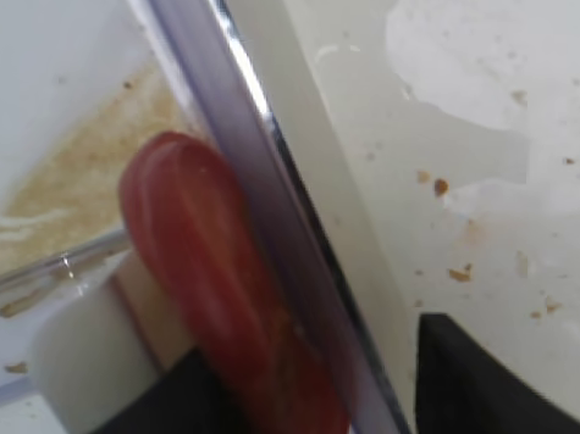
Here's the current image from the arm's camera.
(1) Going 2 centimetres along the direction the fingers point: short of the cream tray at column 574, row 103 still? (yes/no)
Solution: Yes.
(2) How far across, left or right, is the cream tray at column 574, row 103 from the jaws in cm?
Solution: Right by 5.6 centimetres.
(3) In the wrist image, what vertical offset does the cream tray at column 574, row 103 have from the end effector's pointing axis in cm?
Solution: Up by 4.5 centimetres.
